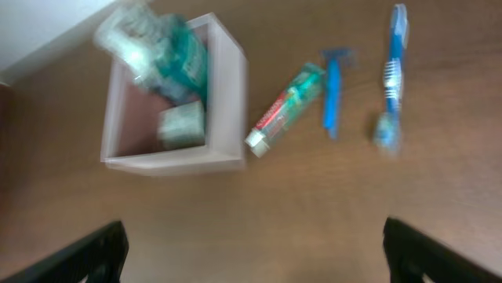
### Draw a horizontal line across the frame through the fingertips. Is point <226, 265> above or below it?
Below

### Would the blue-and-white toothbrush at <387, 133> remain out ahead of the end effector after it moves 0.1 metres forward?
Yes

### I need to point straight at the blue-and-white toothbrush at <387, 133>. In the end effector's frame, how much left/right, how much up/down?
Right 0.158 metres, then down 0.041 metres

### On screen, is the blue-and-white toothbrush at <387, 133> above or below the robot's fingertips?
Above

